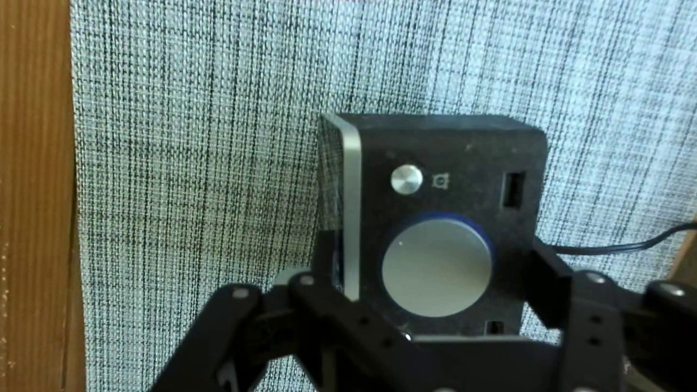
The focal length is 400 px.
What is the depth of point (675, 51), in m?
0.19
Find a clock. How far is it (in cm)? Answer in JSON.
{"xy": [452, 144], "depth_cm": 13.3}
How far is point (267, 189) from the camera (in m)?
0.20
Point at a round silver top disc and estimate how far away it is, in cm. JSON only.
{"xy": [438, 267], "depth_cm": 14.3}
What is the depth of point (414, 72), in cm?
19.1
